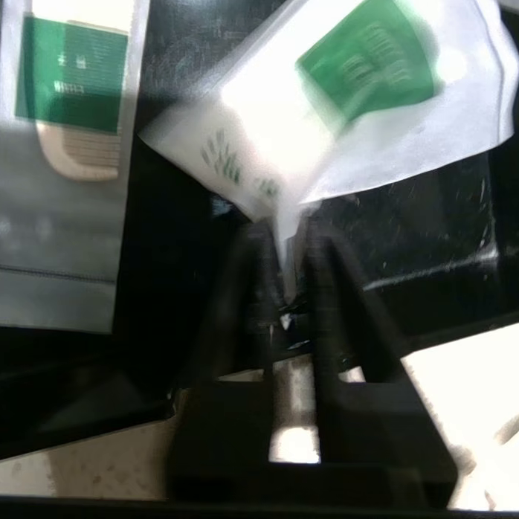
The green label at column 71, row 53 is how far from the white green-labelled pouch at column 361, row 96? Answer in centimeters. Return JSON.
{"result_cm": 8.4}
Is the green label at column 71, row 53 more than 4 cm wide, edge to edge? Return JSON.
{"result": false}
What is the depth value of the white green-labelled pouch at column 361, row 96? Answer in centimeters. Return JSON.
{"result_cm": 11.3}
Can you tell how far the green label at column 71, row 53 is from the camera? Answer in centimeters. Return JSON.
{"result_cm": 13.8}
